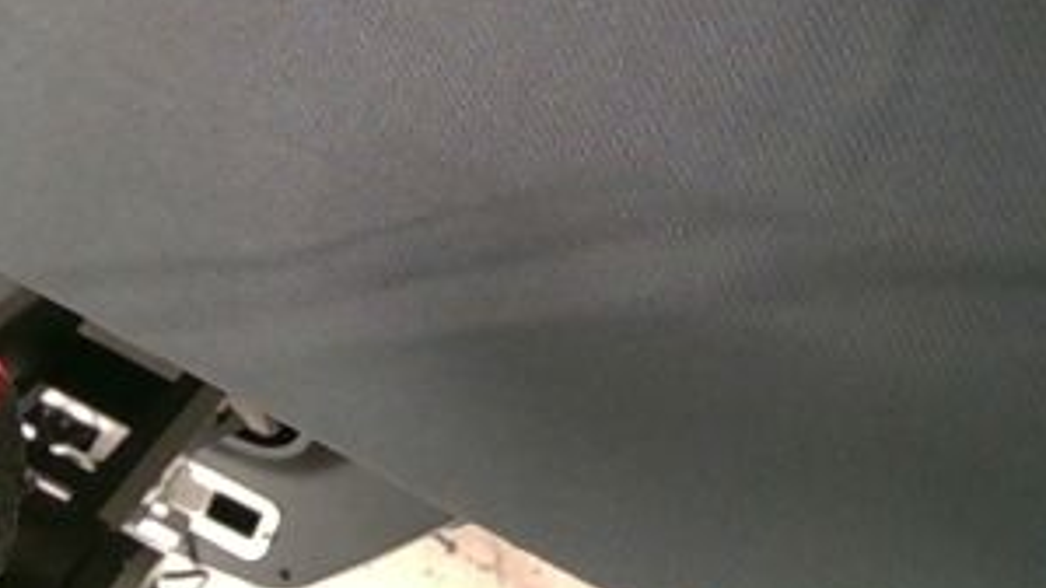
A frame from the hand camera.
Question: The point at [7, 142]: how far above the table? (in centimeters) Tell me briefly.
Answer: Its height is 0.0 cm.

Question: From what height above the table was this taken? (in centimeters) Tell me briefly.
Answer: The camera is at 14.6 cm.

